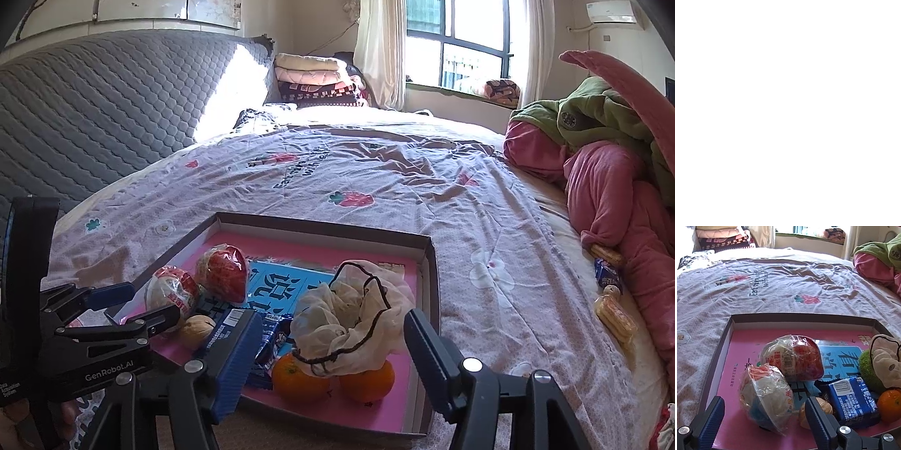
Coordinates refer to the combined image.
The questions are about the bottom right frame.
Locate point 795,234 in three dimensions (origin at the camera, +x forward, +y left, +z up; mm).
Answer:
(2340, -189, 1861)

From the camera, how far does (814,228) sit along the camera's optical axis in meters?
2.65

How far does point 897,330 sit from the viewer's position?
367 mm

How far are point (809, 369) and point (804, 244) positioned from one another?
2.84m

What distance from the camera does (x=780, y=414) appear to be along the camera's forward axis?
0.12 metres

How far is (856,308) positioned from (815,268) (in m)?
0.41

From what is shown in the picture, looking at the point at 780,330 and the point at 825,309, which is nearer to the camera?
the point at 780,330

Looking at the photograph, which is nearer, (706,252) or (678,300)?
(678,300)

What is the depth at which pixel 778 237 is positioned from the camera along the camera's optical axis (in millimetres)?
2288

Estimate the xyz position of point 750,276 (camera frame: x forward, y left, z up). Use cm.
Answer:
(53.2, 13.4, 23.2)

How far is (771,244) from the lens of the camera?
7.212 feet

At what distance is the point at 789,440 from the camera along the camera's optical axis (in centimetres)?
12.9

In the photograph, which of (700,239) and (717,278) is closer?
(717,278)

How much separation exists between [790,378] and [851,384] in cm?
7.1

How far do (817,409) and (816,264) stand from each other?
840 millimetres

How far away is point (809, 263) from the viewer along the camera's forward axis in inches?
30.84

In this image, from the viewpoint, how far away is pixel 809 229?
9.271ft

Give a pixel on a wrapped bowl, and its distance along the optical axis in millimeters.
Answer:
[766,400], 116 millimeters
